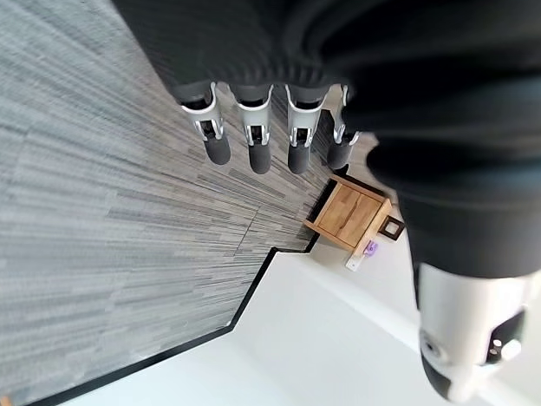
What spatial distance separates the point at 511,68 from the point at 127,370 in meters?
1.368

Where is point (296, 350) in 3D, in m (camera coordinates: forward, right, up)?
(1.394, 0.135, -0.778)

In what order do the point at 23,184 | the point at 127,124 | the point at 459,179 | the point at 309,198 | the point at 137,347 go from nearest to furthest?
the point at 459,179
the point at 23,184
the point at 127,124
the point at 137,347
the point at 309,198

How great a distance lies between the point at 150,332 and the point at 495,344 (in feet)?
4.131

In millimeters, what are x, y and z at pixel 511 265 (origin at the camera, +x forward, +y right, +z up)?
(66, 61, -16)

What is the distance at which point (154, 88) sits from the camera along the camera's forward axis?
0.687m

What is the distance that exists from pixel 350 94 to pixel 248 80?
0.097ft

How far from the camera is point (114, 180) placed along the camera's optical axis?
71.9cm

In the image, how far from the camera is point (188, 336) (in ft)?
4.352

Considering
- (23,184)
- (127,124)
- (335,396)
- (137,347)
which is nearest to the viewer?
(23,184)

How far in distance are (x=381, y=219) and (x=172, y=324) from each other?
4.150ft

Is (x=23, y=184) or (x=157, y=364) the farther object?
(x=157, y=364)

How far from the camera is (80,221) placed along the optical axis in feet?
2.295

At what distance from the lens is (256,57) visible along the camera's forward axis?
0.237ft

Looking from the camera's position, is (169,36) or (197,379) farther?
(197,379)

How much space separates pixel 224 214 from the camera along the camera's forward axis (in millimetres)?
1108

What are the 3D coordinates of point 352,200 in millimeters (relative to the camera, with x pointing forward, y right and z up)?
(1583, 482, 12)

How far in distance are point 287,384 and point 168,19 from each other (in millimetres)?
1655

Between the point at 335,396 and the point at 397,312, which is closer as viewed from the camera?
the point at 335,396

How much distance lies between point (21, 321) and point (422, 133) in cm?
97.8

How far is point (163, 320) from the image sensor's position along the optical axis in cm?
112.5

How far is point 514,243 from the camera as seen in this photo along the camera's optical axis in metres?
0.063

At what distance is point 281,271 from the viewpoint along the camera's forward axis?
1510 millimetres
